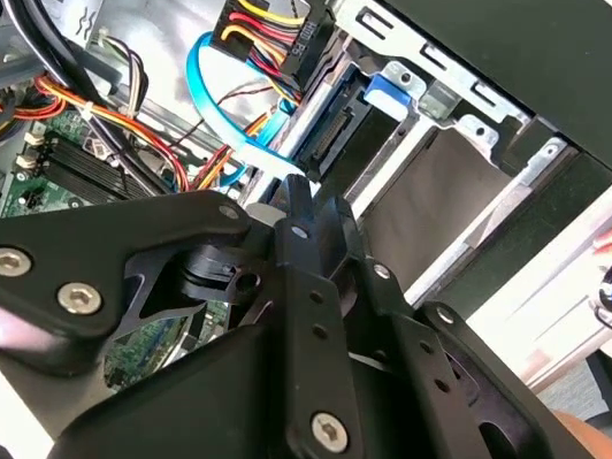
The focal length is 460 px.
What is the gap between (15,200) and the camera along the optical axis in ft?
1.15

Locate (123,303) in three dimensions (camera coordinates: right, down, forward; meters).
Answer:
(-0.030, 0.012, 0.073)

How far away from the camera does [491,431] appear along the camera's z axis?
9.9 centimetres

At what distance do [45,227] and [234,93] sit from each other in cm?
26.6

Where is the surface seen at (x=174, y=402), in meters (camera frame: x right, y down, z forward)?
(-0.019, 0.025, 0.065)

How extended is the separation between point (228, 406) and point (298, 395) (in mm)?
11

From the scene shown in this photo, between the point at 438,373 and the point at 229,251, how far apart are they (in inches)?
2.10

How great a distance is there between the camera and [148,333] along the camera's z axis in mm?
406

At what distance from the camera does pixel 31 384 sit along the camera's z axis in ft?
0.21

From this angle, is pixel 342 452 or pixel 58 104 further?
pixel 58 104

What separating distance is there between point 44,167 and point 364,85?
266 mm

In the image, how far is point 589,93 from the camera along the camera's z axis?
0.503ft

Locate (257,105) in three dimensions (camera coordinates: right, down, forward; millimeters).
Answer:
(-35, -89, 329)

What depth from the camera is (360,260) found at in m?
0.13

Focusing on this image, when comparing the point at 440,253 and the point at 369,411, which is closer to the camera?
the point at 369,411

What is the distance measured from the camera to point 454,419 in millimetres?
77

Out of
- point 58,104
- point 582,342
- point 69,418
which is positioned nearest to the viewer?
point 69,418

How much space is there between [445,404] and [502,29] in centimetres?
11.9

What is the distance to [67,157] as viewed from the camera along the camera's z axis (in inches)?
12.76

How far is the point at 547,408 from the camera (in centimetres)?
9.7

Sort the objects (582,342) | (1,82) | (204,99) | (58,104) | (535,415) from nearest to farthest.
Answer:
(535,415) → (204,99) → (1,82) → (58,104) → (582,342)
